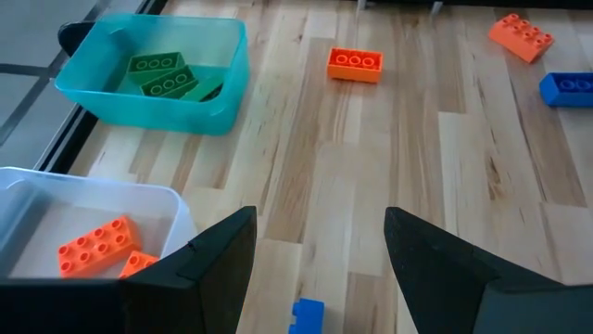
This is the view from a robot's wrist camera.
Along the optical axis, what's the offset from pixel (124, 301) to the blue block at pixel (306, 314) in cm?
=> Approx. 19.3 cm
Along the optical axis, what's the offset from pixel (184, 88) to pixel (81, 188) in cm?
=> Approx. -7.8 cm
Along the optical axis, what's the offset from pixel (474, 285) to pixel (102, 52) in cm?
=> Approx. 29.8 cm
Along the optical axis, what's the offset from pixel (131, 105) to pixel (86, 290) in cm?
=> Approx. -28.1 cm
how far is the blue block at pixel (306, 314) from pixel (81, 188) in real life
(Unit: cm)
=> Approx. 23.3 cm
